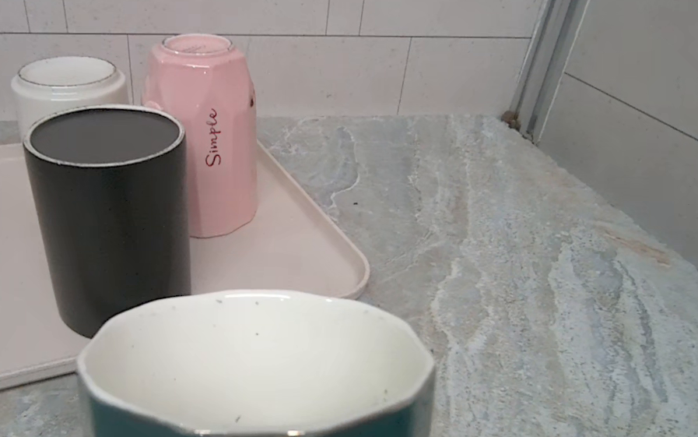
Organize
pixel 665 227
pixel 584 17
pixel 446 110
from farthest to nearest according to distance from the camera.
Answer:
pixel 446 110 → pixel 584 17 → pixel 665 227

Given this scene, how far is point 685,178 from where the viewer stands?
46.9cm

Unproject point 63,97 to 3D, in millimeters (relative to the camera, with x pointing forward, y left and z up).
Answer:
(337, 197, 77)

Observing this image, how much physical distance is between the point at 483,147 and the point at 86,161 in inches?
16.22

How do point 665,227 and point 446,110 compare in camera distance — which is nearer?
point 665,227

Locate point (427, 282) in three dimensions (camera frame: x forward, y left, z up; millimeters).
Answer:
(357, -48, -41)

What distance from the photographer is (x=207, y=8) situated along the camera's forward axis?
55.0 centimetres

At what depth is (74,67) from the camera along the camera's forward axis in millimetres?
356

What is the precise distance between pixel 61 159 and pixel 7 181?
0.22 m

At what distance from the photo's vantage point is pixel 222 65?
333 mm

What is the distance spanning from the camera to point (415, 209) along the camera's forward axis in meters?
0.44

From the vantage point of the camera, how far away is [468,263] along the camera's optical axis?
38.2cm

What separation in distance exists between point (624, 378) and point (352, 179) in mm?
243

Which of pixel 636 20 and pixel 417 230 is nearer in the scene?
pixel 417 230

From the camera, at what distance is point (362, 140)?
53.7cm

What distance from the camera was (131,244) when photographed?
248mm

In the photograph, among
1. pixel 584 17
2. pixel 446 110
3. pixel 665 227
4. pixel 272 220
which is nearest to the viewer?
pixel 272 220

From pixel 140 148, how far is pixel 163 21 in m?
0.35

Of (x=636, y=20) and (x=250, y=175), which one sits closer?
(x=250, y=175)

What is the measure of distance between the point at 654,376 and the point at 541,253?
4.35 inches

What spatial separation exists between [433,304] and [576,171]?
0.29 m

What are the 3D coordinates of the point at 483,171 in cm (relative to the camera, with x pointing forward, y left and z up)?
(51.4, -11.6, 3.6)

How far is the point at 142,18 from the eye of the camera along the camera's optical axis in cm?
53.0
